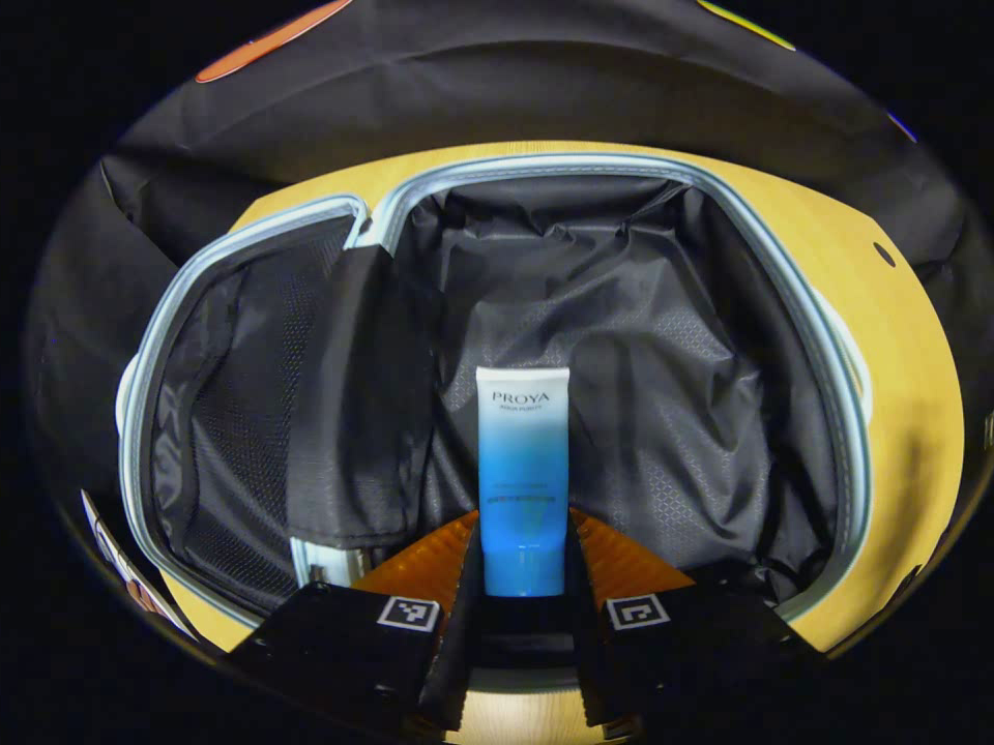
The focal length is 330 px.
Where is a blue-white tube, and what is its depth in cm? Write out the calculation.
Position in the image: (524, 394)
Opposite edges: (479, 482), (566, 482)
Size in pixels = 566 - 479 = 87 px
Actual size: about 3.6 cm
Distance from the camera = focal length * actual size / size in pixels = 330 * 3.6 / 87 = 13.7 cm
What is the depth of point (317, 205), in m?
0.167
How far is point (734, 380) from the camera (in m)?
0.171
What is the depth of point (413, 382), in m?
0.153
